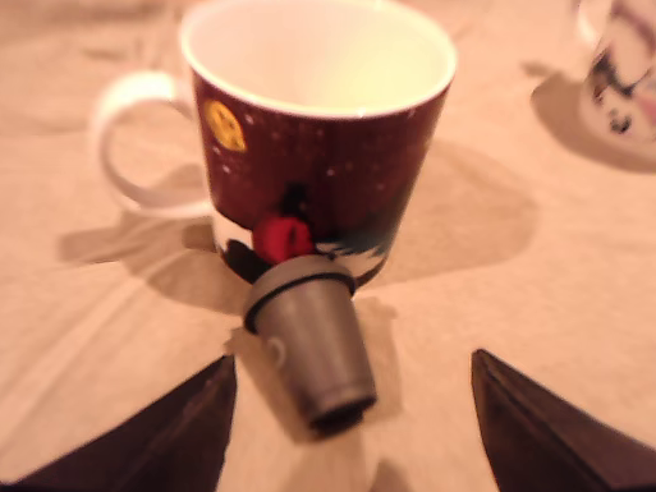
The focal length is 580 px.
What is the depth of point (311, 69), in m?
0.213
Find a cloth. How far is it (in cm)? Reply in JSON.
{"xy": [559, 257], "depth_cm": 22.6}
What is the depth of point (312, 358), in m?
0.156
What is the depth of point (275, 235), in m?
0.178
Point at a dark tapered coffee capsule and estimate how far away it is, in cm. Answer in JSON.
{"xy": [301, 311], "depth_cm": 16.2}
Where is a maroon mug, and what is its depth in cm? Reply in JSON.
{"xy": [320, 81], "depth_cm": 21.6}
